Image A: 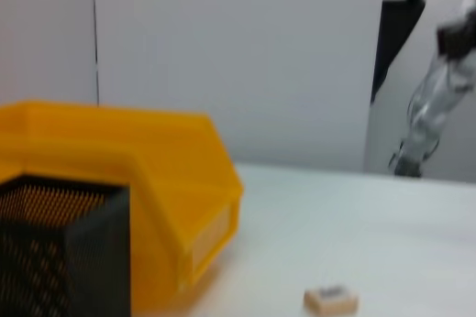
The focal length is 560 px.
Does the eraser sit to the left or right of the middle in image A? right
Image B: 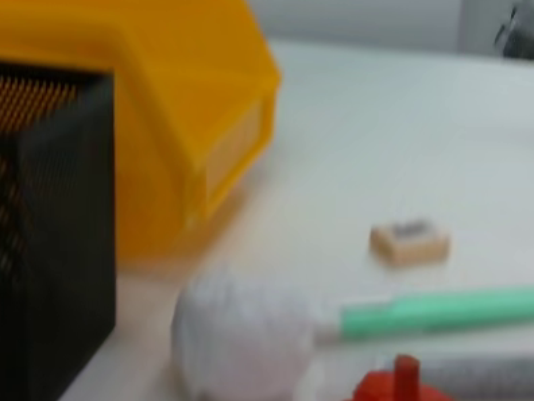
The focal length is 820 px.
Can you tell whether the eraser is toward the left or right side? right
